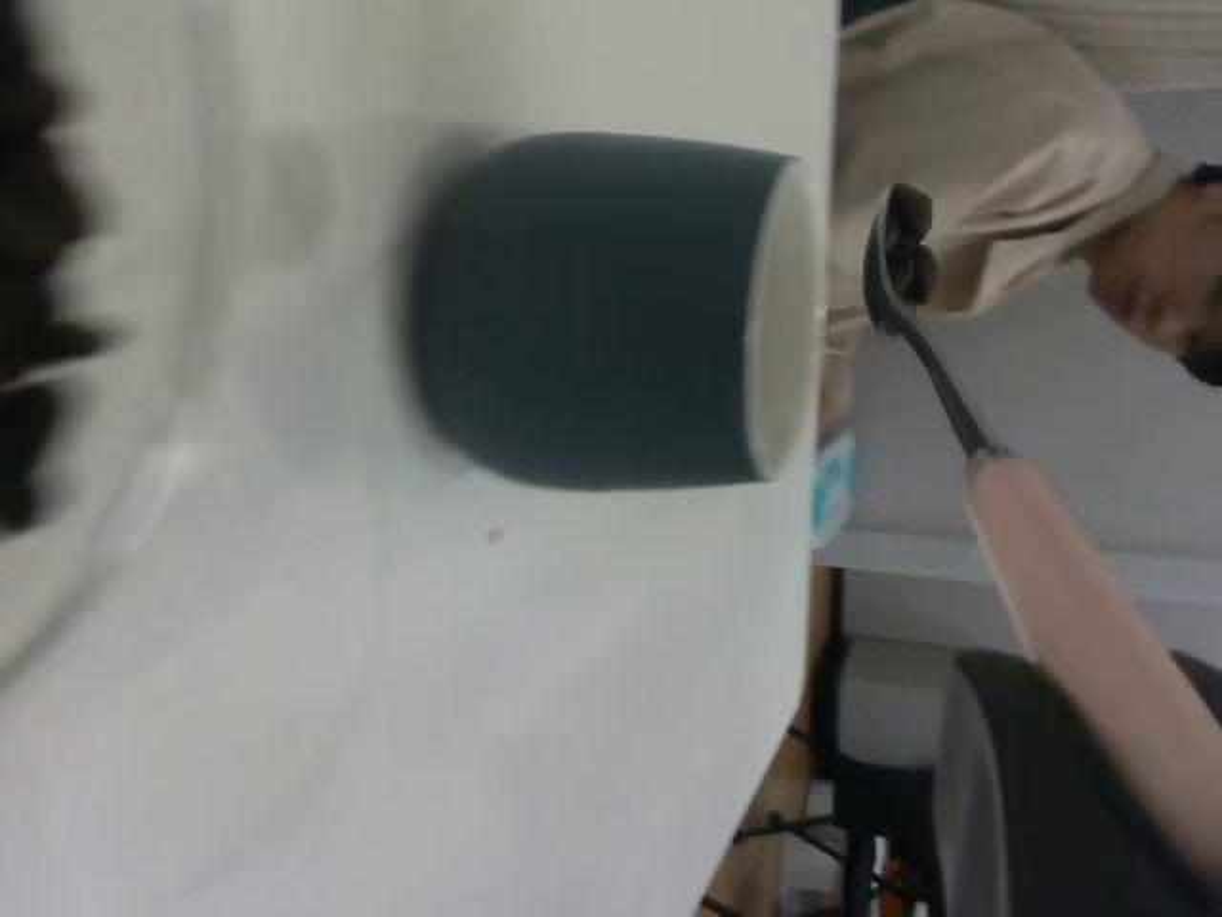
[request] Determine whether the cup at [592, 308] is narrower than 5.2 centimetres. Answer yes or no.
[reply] No.
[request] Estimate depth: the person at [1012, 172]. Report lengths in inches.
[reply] It's 41.3 inches away.
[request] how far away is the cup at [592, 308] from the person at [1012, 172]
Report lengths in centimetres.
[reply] ~89.2 centimetres
